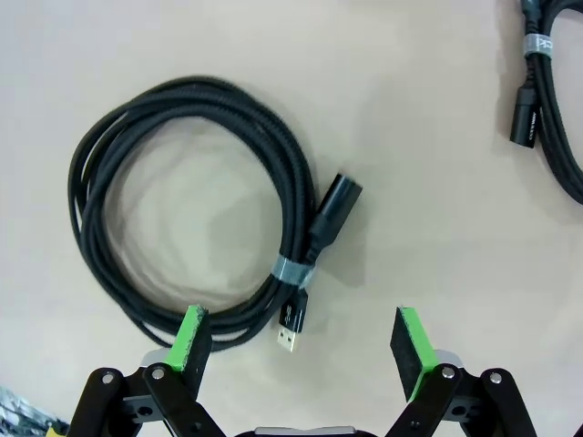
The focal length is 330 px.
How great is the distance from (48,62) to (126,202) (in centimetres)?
10.3

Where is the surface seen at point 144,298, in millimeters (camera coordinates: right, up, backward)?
(-82, -41, -167)

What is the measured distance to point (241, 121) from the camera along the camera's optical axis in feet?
0.448

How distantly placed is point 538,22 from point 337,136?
5.13 inches

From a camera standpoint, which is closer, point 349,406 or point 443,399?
point 443,399

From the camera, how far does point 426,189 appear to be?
153 millimetres

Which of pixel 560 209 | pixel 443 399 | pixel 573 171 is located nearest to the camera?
pixel 443 399

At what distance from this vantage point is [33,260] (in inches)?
6.99

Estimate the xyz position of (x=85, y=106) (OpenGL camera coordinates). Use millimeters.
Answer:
(-113, 65, -147)

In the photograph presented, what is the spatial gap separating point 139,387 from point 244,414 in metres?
0.144

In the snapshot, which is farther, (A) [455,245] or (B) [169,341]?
(B) [169,341]

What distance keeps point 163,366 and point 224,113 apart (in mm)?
103

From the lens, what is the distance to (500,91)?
13.6cm

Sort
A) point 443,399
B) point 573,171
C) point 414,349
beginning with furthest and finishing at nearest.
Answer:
point 573,171 → point 414,349 → point 443,399

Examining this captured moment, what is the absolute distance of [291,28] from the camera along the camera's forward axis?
13.4 centimetres

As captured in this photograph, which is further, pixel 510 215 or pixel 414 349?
pixel 510 215

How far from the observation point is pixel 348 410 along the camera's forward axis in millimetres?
198

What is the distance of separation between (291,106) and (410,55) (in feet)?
0.205

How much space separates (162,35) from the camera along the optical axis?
136mm

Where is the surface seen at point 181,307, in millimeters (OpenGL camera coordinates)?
(-64, -48, -178)

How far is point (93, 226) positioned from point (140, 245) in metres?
0.029

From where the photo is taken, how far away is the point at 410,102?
0.465ft

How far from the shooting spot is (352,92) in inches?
5.59
